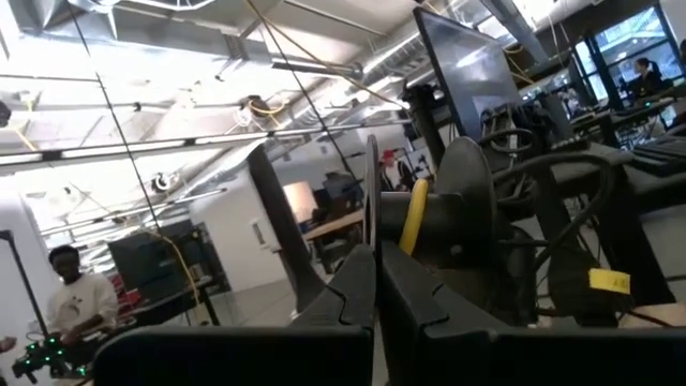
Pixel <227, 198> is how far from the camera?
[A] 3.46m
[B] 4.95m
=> B
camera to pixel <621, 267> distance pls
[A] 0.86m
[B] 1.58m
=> A
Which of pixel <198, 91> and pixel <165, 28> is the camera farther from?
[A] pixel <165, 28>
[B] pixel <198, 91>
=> B
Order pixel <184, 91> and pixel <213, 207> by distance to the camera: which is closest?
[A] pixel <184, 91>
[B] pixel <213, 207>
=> A
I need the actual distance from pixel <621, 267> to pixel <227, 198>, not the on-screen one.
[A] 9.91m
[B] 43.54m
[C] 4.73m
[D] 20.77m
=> C
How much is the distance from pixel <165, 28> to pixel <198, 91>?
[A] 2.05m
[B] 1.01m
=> B
